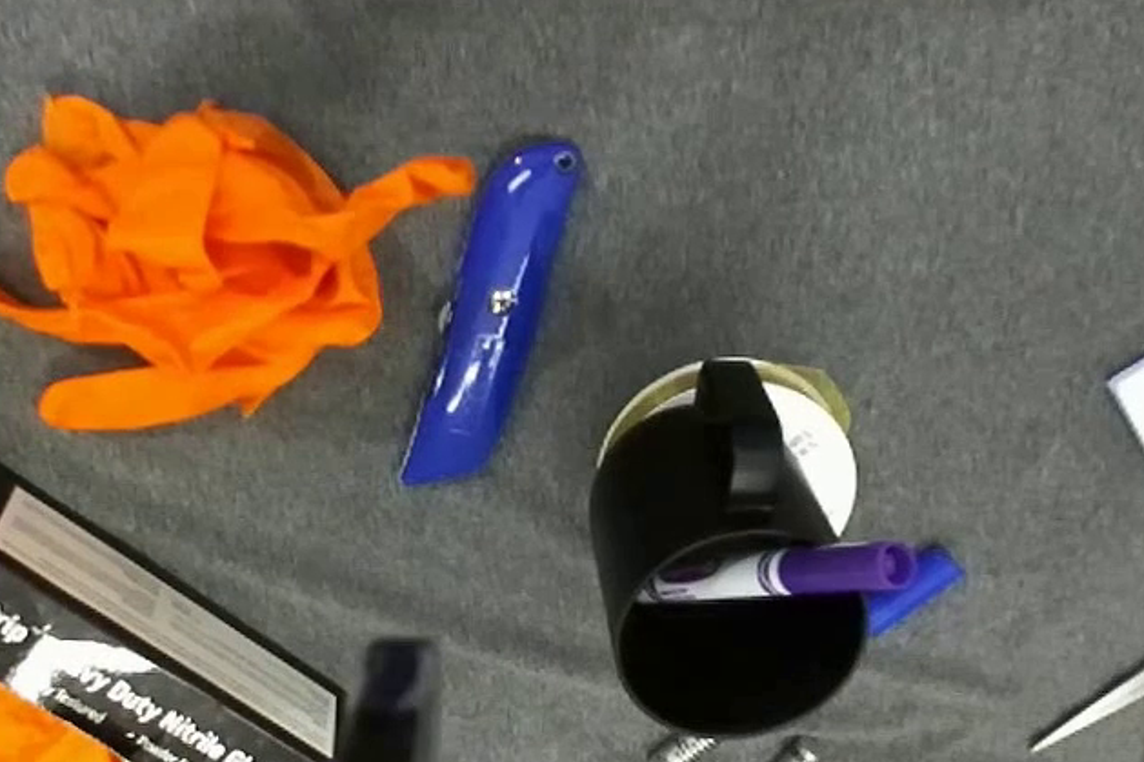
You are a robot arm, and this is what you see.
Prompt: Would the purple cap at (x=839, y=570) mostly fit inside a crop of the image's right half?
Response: Yes.

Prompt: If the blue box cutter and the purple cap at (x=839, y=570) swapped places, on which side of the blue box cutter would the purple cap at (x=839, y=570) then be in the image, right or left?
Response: Left.

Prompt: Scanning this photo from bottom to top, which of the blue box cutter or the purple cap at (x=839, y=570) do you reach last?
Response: The blue box cutter.

